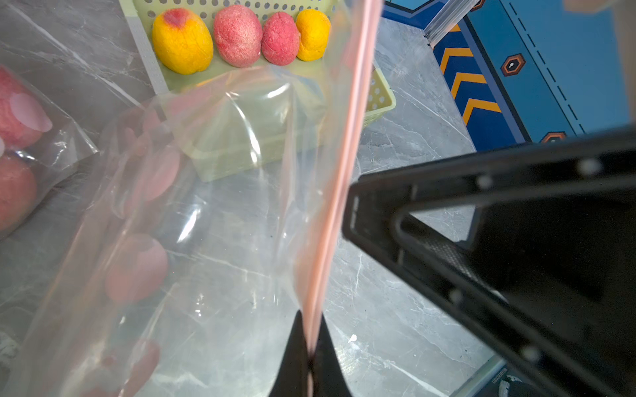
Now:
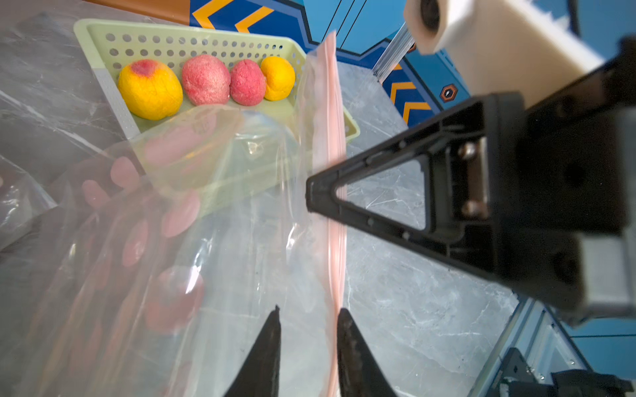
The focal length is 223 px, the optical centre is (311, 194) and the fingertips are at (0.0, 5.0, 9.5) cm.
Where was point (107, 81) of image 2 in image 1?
[139, 31]
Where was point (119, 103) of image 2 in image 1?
[149, 56]
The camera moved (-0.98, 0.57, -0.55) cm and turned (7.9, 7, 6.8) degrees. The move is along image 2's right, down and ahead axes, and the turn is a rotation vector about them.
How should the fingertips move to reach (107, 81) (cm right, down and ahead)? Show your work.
Same point in image 1: (139, 31)
Lens distortion: small
Corrected for the turn = (139, 31) rotated by (-7.9, -7, -6.8) degrees = (91, 82)
Parallax in x = 91 - 107 = -16 px
Pixels from centre = 91 - 311 = -220 px
Depth = (focal length × move right - pixels from centre × move ahead) / parallax = (223 × (-0.98) - (-220) × (-0.55)) / (-16) = (-218.54 - 121) / (-16) = -339.54 / (-16) = 21.2 cm
Right of the camera ≈ -19.4 cm
Down from the camera ≈ -10.1 cm
Offset = (right, down, depth) - fingertips = (-19.4, -10.1, 21.2) - (0.0, 5.0, 9.5) = (-19.4, -15.1, 11.7) cm
Is that point where the fingertips would close? no
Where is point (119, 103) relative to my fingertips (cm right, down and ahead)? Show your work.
Same point in image 1: (149, 56)
Lens distortion: small
Corrected for the turn = (149, 56) rotated by (-7.9, -7, -6.8) degrees = (102, 105)
Parallax in x = 102 - 119 = -17 px
Pixels from centre = 102 - 311 = -209 px
Depth = (focal length × move right - pixels from centre × move ahead) / parallax = (223 × (-0.98) - (-209) × (-0.55)) / (-17) = (-218.54 - 114.95) / (-17) = -333.49 / (-17) = 19.6 cm
Right of the camera ≈ -16.9 cm
Down from the camera ≈ -7.5 cm
Offset = (right, down, depth) - fingertips = (-16.9, -7.5, 19.6) - (0.0, 5.0, 9.5) = (-16.9, -12.5, 10.1) cm
Is that point where the fingertips would close? no
